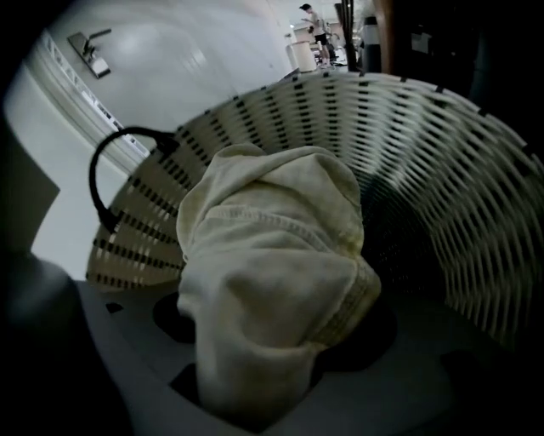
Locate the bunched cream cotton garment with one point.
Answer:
[273, 248]

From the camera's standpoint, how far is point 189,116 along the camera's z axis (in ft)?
1.85

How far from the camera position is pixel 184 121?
54.1 cm

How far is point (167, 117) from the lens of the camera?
0.44 meters
